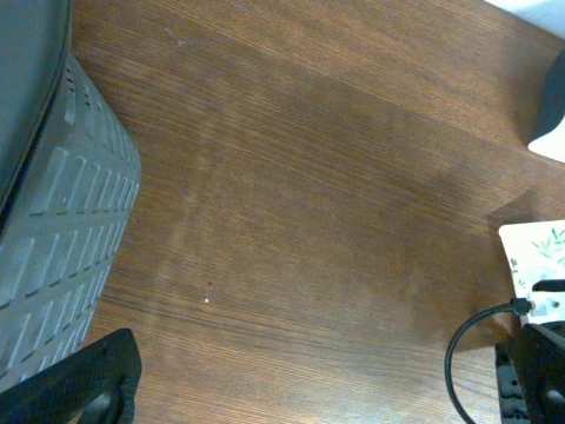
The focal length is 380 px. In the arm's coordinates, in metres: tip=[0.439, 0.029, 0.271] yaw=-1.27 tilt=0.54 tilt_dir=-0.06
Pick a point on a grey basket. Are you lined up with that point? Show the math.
Grey basket: pixel (42, 275)
Spot straight below the gripper: (269, 260)
Error right in the image ≈ -0.108 m
Error up in the image ≈ 0.009 m, after correcting for the viewing angle (in raw pixels, the point is below the landing spot)
Image right, in the arm's axes = (cos(yaw), sin(yaw)) = (cos(-1.27), sin(-1.27)) = (0.296, -0.955)
Image up, in the arm's axes = (-sin(yaw), cos(yaw)) = (0.955, 0.296)
Move = error right × image right + error up × image up = -0.108 × (0.296, -0.955) + 0.009 × (0.955, 0.296) = (-0.023, 0.106) m
New position = tip + move = (0.439, 0.029) + (-0.023, 0.106) = (0.416, 0.135) m
Length of the move = √((-0.023)² + 0.106²) = 0.108 m
Lined up (within 0.02 m)? 0.108 ≥ 0.02, so no
